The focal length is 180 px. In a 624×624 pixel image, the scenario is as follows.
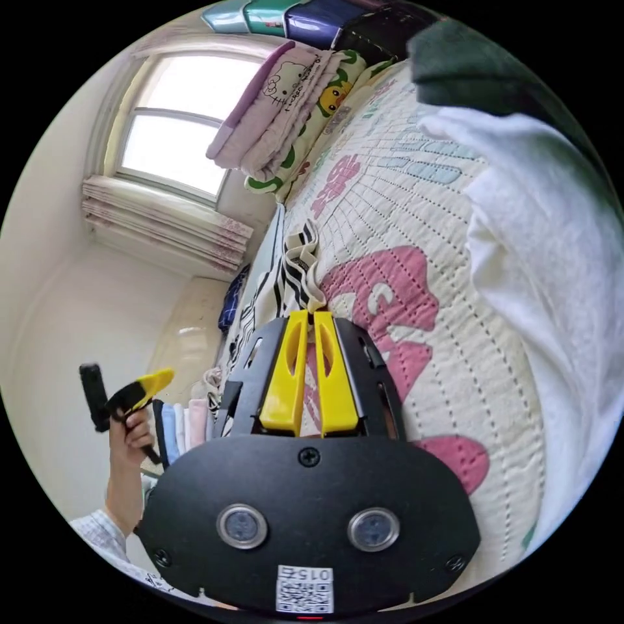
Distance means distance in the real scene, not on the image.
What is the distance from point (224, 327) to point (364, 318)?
6.973 feet

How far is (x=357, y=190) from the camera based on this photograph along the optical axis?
23.0 centimetres

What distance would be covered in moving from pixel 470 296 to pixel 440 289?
0.071ft

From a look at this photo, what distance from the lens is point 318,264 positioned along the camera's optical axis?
273mm

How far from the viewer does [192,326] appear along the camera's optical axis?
2.043 m

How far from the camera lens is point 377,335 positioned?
13.4 centimetres

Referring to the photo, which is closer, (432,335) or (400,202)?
(432,335)

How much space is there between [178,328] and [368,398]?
100.91 inches

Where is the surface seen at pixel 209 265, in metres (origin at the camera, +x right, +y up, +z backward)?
(-1.425, 0.730, -2.254)

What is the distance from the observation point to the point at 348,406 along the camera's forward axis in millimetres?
65

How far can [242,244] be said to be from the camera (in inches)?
81.36

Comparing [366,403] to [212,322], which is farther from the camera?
[212,322]

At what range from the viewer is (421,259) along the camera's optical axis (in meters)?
0.114

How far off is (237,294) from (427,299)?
2.153 meters

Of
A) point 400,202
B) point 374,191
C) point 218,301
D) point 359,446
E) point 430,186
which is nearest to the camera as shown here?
point 359,446

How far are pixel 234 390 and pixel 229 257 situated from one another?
249.9 centimetres

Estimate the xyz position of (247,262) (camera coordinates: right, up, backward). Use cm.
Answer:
(-89.0, 76.5, -238.1)

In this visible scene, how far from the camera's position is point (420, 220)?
4.75 inches

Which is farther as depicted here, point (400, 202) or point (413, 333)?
point (400, 202)

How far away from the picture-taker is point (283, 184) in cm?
103.6

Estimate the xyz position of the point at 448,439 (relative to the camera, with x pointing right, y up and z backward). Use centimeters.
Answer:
(6.8, -6.0, -6.3)

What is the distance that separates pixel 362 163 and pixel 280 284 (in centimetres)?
28.6

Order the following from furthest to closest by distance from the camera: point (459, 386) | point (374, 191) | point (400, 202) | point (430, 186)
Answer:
point (374, 191), point (400, 202), point (430, 186), point (459, 386)
